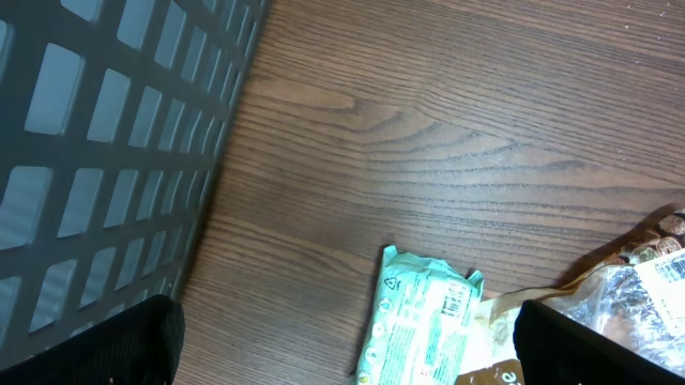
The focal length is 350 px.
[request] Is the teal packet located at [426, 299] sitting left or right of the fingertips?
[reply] right
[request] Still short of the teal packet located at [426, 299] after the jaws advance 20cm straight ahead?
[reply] no
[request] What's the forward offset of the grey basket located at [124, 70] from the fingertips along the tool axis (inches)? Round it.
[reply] roughly 3in
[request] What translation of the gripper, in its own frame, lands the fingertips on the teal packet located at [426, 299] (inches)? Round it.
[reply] right by 2in, down by 4in, forward by 5in
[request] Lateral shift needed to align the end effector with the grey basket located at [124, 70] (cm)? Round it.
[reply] left by 8cm
